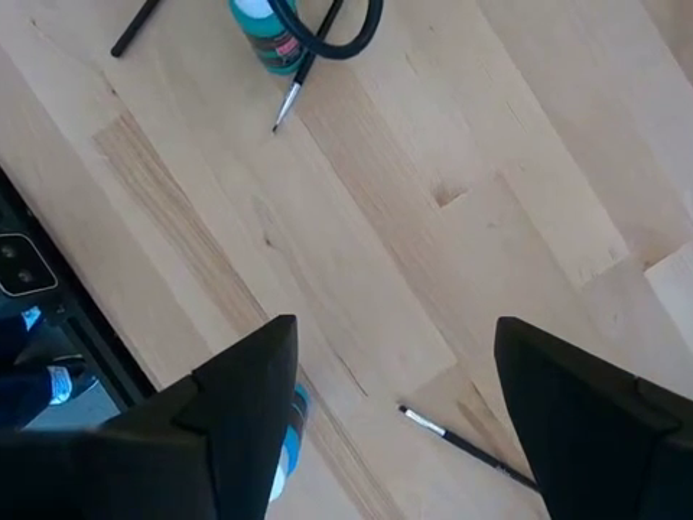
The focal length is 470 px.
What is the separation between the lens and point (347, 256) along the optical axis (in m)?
0.323

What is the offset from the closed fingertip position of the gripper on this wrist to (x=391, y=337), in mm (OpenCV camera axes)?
(19, 36, 217)

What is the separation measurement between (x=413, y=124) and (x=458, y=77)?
0.044 metres

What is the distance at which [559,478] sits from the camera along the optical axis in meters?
0.079

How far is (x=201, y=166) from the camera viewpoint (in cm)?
32.1

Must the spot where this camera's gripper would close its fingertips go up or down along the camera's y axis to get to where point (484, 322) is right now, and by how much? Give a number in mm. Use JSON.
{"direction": "down", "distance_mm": 26}

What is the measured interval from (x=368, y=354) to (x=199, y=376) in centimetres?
26.1

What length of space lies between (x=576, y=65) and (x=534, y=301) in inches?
6.36

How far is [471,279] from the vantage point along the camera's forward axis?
0.322 m

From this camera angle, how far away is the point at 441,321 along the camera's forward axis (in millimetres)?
325

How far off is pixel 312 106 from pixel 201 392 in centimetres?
27.6

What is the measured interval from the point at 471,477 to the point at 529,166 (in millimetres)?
222

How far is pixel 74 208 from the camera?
1.069ft

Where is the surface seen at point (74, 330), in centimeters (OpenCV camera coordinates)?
(-18.7, 4.8, 32.7)

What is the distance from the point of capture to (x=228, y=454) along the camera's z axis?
0.066 meters

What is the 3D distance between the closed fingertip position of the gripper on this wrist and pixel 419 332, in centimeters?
22.2

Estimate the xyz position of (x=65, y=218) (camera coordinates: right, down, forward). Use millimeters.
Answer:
(-194, -28, 326)

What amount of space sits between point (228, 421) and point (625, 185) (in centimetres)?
33.3

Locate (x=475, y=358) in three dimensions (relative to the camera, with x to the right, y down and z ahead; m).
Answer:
(0.090, 0.069, 0.326)

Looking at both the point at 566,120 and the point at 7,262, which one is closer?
the point at 7,262

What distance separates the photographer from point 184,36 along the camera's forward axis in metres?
0.315

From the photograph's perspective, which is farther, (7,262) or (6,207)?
(6,207)

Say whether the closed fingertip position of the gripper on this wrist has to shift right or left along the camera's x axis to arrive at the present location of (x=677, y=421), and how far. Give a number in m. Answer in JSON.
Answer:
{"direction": "right", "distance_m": 0.030}

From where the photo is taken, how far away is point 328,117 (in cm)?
31.6
